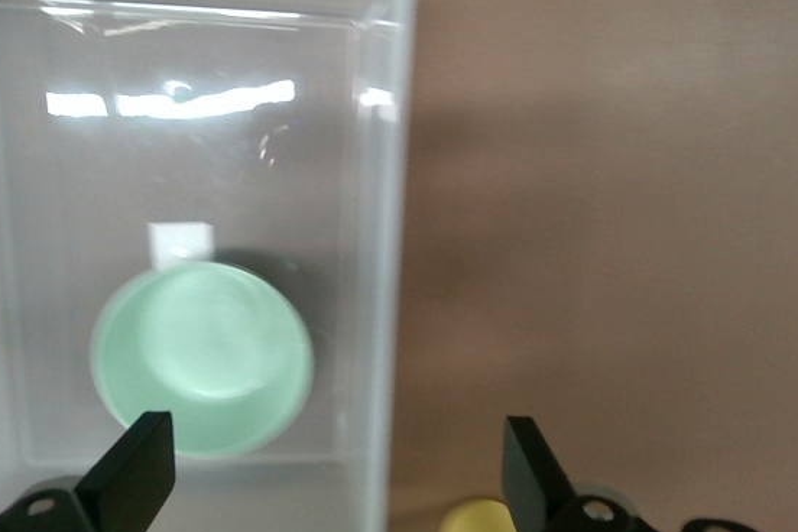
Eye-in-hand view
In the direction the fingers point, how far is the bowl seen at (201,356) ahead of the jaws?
199 millimeters
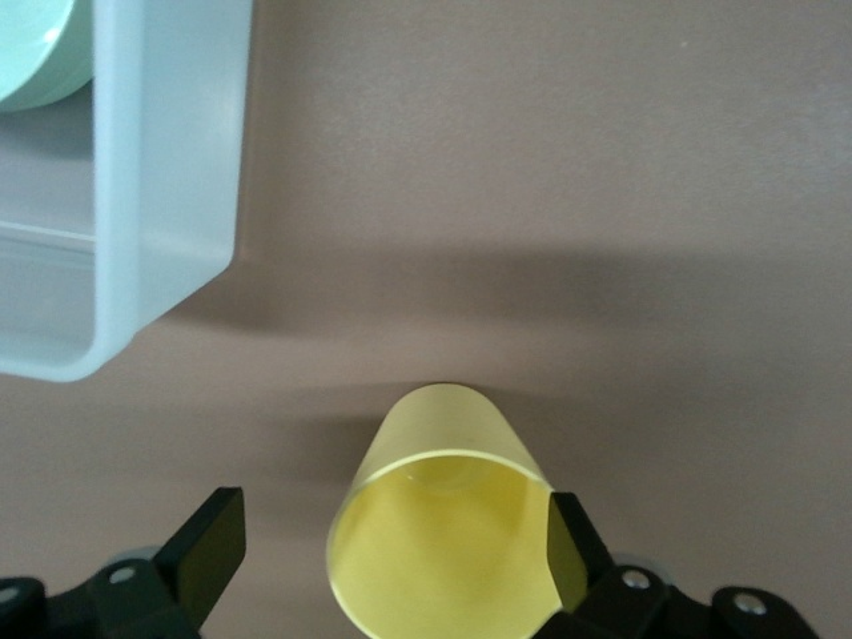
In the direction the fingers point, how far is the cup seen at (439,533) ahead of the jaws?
45 millimeters
